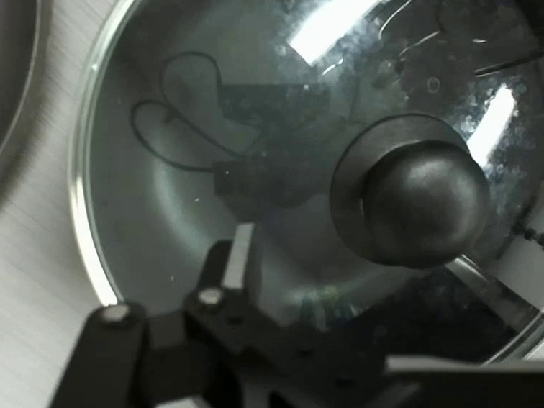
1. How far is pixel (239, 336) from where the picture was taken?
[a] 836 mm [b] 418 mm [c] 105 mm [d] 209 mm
c
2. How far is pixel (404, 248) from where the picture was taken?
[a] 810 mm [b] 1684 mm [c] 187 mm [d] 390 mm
c
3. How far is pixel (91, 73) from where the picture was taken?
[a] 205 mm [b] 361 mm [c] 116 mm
a
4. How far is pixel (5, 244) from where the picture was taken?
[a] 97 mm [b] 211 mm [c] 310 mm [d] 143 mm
c
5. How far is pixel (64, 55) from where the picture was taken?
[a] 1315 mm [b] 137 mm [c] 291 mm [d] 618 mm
c
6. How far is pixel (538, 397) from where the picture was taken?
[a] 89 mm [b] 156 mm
a
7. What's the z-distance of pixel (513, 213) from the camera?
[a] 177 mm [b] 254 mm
b
